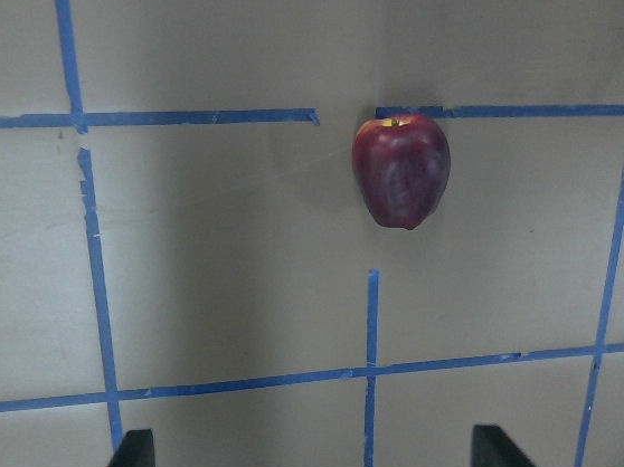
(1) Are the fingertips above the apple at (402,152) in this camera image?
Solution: no
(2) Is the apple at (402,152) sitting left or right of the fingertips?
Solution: right
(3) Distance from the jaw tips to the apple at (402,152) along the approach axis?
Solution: 0.232 meters
